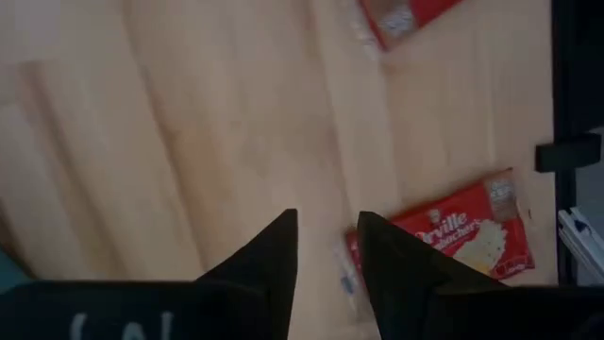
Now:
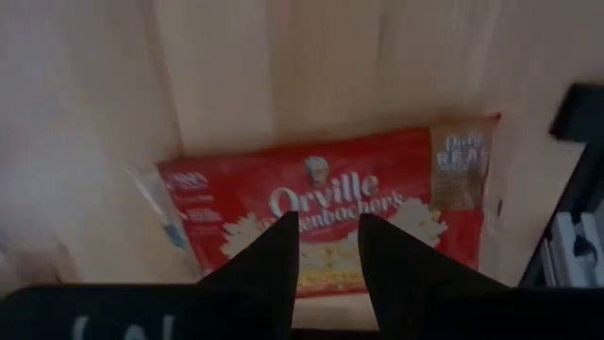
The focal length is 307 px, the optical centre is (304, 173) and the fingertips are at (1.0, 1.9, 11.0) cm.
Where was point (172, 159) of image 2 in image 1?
[349, 231]
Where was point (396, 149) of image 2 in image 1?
[470, 195]
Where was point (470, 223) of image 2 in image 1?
[517, 226]
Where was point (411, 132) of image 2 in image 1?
[475, 185]
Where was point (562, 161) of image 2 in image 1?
[547, 182]
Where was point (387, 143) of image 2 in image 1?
[464, 193]
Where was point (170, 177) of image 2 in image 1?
[355, 241]
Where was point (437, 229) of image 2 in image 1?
[502, 233]
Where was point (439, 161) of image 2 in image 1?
[491, 196]
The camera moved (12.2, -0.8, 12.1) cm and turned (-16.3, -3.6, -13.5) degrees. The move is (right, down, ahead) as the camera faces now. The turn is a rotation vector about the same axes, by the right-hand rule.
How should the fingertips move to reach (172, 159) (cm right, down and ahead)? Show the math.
Same point in image 1: (349, 231)
Lens distortion: small
Corrected for the turn = (349, 231) rotated by (16.3, 3.6, 13.5) degrees = (363, 155)
Disparity in x = 363 - 172 = 191 px
Pixels from centre = 363 - 304 = 59 px
Depth = (focal length · move right - pixels from centre · move ahead) / disparity = (307 · 12.2 - 59 · 12.1) / 191 = (3745.4 - 713.9) / 191 = 3031.5 / 191 = 15.9 cm
Right of the camera = (x - centre x) · depth / focal length = (172 - 304) · 15.9 / 307 = -6.8 cm
Down from the camera = (y - centre y) · depth / focal length = (159 - 173) · 15.9 / 307 = -0.7 cm
Offset = (right, down, depth) - fingertips = (-6.8, -0.7, 15.9) - (1.0, 1.9, 11.0) = (-7.8, -2.6, 4.9) cm
Would closing now pinch that exact spot? no
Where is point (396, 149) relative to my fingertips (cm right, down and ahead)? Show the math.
Same point in image 1: (470, 195)
Lens distortion: small
Corrected for the turn = (470, 195) rotated by (16.3, 3.6, 13.5) degrees = (496, 149)
Disparity in x = 496 - 396 = 100 px
Pixels from centre = 496 - 304 = 192 px
Depth = (focal length · move right - pixels from centre · move ahead) / disparity = (307 · 12.2 - 192 · 12.1) / 100 = (3745.4 - 2323.2) / 100 = 1422.2 / 100 = 14.2 cm
Right of the camera = (x - centre x) · depth / focal length = (396 - 304) · 14.2 / 307 = 4.3 cm
Down from the camera = (y - centre y) · depth / focal length = (149 - 173) · 14.2 / 307 = -1.1 cm
Offset = (right, down, depth) - fingertips = (4.3, -1.1, 14.2) - (1.0, 1.9, 11.0) = (3.3, -3.0, 3.2) cm
Would closing now pinch that exact spot? no
